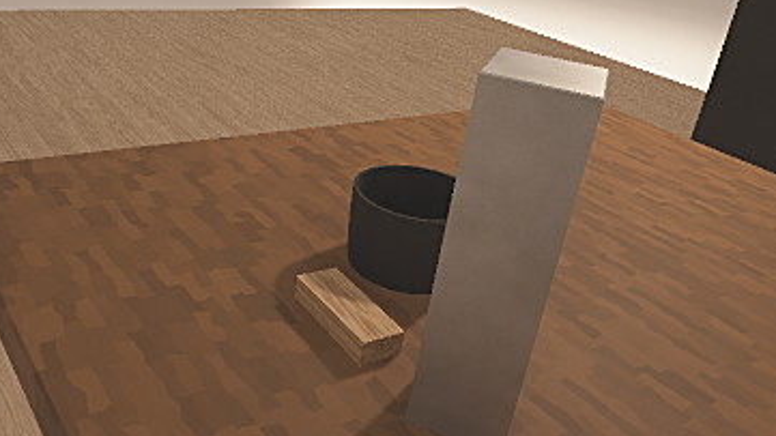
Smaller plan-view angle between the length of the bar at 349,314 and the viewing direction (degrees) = 40
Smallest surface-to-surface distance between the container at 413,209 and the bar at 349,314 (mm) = 23
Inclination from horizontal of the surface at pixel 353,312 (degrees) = 1
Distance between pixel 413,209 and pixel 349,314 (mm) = 136
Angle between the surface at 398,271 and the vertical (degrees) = 6
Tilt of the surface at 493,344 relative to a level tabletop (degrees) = 90
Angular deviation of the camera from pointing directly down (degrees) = 64
